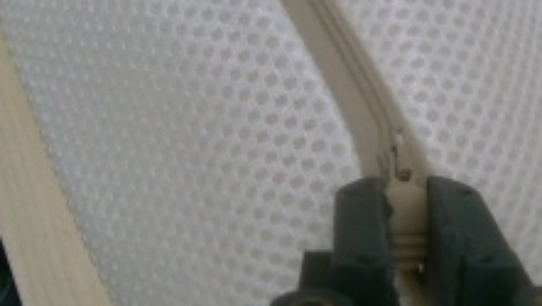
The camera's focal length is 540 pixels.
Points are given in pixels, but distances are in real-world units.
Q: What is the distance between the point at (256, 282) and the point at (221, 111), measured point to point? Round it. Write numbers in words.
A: Three centimetres
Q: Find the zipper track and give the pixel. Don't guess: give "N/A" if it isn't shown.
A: (320, 28)
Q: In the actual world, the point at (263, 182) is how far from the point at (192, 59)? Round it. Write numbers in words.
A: Three centimetres
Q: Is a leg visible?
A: No
